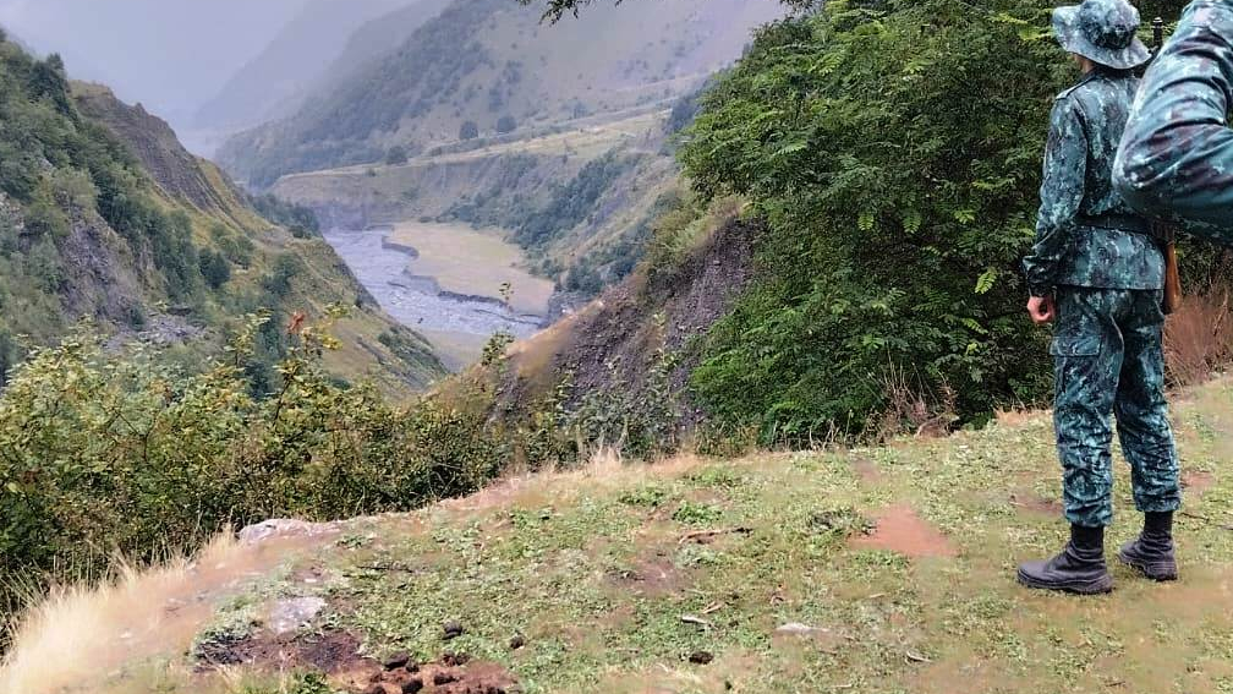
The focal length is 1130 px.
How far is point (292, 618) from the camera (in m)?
5.16
